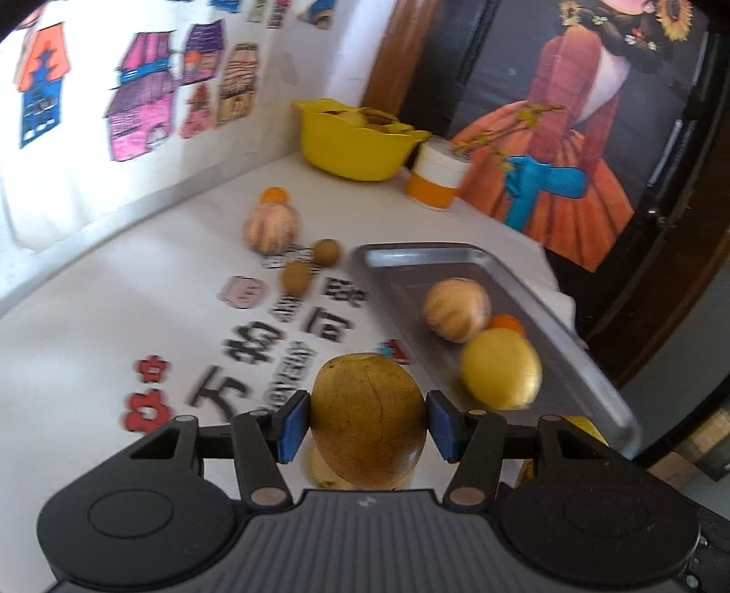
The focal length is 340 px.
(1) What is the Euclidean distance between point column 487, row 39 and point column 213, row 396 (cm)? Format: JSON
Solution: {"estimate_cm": 88.4}
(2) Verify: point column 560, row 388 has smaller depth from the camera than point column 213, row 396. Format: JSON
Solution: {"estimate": false}
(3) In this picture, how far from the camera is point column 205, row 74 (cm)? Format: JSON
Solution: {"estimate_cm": 23.1}
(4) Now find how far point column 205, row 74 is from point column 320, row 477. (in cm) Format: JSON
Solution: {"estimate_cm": 34.4}
